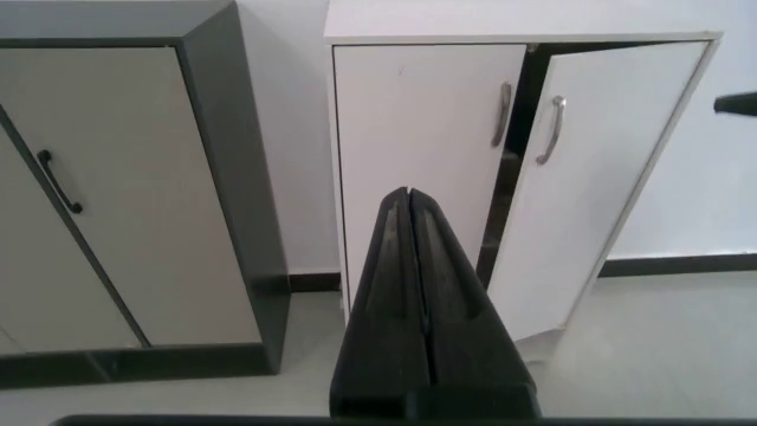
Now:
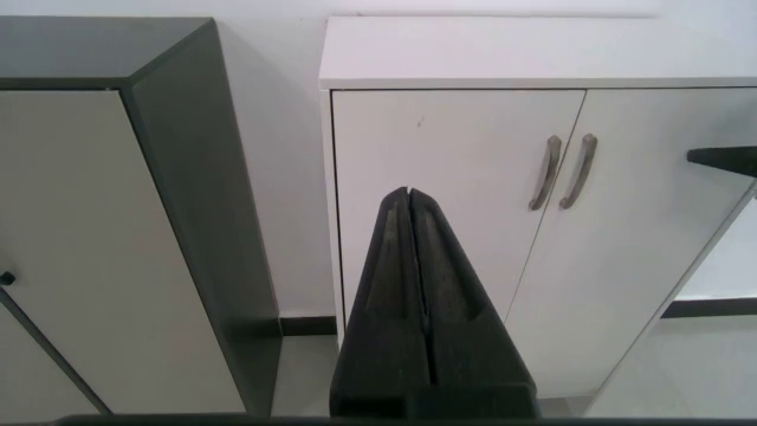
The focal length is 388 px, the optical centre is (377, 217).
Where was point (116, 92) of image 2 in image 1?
[173, 49]
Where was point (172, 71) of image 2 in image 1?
[209, 38]
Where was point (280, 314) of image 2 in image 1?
[289, 271]
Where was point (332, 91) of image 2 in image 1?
[334, 47]
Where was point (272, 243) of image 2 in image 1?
[282, 203]
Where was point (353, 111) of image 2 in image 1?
[351, 66]
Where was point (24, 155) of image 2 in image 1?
[101, 101]
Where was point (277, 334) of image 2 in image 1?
[286, 290]
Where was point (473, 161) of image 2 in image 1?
[445, 106]
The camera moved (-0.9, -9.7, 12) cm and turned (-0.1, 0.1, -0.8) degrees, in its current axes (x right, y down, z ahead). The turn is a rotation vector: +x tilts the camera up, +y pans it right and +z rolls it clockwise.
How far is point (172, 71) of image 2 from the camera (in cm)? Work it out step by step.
In image 1: (209, 38)
Lens distortion: small
With the camera's turn undone = (209, 38) rotated by (0.1, -0.1, 0.8) degrees = (211, 35)
Parallax in x = 211 - 172 = 39 px
Pixels from centre = 211 - 377 = -166 px
Depth = (focal length * move right - pixels from centre * move ahead) / parallax = (388 * (-0.9) - (-166) * 12) / 39 = (-349.2 - (-1992)) / 39 = 1642.8 / 39 = 42.1 cm
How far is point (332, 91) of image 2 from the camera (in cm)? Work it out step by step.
In image 1: (334, 47)
Lens distortion: small
With the camera's turn undone = (334, 47) rotated by (0.1, -0.1, 0.8) degrees = (336, 46)
Parallax in y = 46 - 91 = -45 px
Pixels from centre = 46 - 217 = -171 px
Depth = (focal length * move down - pixels from centre * move ahead) / parallax = (388 * (-9.7) - (-171) * 12) / (-45) = (-3763.6 - (-2052)) / (-45) = -1711.6 / (-45) = 38.0 cm
